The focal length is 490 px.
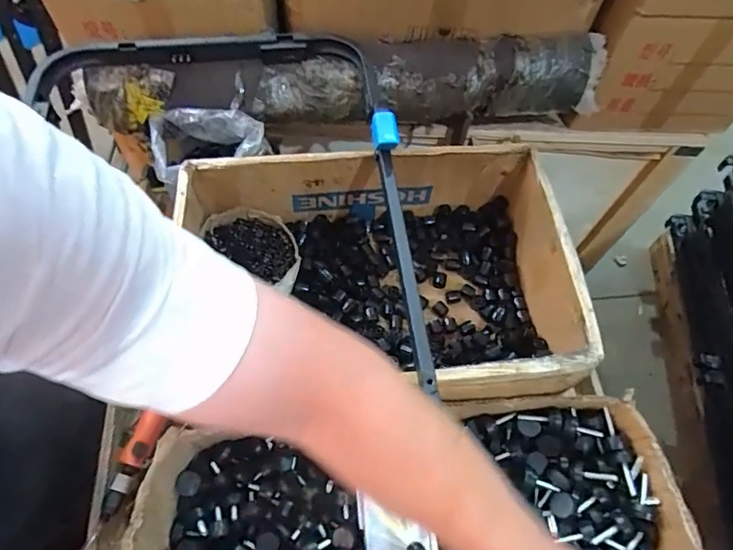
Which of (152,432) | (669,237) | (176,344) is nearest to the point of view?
(176,344)

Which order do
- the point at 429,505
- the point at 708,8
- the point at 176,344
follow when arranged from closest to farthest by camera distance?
the point at 176,344
the point at 429,505
the point at 708,8

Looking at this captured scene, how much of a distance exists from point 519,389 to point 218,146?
0.63 metres

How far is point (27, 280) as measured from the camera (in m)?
0.19

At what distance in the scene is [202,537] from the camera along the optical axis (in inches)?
22.32

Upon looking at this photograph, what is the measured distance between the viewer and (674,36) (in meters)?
0.81

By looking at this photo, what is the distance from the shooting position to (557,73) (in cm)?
83.2

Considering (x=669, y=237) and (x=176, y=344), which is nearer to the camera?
(x=176, y=344)

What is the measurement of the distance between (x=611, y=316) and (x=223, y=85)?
52.51 inches

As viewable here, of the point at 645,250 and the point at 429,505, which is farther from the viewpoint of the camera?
the point at 645,250

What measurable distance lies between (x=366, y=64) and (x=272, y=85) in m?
0.15

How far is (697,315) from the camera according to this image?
1.49 meters

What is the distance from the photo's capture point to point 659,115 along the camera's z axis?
975 millimetres

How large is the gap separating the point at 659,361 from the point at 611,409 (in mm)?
1073

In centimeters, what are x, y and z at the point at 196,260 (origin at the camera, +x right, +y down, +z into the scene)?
(-9.5, -0.8, 27.2)

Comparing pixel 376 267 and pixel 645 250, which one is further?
pixel 645 250

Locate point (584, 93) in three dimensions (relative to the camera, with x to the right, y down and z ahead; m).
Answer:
(0.389, -0.323, 0.868)

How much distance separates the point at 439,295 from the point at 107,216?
61.6 centimetres

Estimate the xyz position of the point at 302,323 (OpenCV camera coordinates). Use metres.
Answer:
(-0.042, 0.032, 0.324)

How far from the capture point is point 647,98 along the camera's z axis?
36.98 inches

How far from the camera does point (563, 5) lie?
789 millimetres

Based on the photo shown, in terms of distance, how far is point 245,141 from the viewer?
29.24 inches

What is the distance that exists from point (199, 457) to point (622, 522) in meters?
0.51
